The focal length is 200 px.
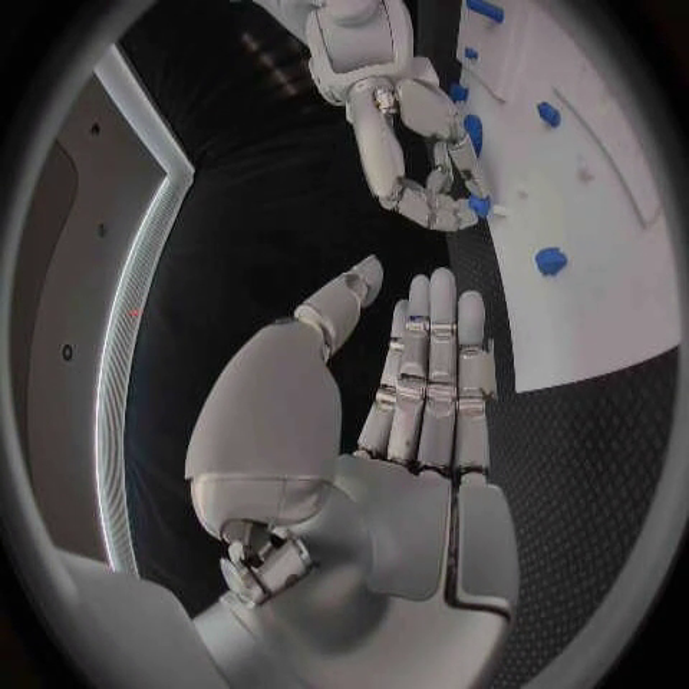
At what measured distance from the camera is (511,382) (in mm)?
166

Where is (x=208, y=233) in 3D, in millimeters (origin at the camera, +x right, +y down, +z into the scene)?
(-905, -580, 993)

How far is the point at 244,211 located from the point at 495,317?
1.298 metres

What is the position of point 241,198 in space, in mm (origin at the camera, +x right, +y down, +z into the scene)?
(-701, -772, 1033)

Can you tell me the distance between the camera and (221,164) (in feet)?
3.980

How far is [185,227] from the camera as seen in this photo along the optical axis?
42.47 inches

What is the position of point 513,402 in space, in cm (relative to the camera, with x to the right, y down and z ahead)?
(17.7, 5.0, 16.0)

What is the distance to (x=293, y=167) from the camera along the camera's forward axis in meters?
1.033

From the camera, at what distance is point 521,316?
14.8cm

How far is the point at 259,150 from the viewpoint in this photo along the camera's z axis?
115.8 cm

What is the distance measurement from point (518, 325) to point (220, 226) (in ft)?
4.660

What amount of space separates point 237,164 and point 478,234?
1.769 meters

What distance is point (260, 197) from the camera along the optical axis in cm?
100.4

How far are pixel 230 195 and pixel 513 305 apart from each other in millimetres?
1573

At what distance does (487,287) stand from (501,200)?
97 mm

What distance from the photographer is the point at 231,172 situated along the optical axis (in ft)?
3.762

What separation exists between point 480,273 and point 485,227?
5.5 centimetres

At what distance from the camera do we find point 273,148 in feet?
3.714
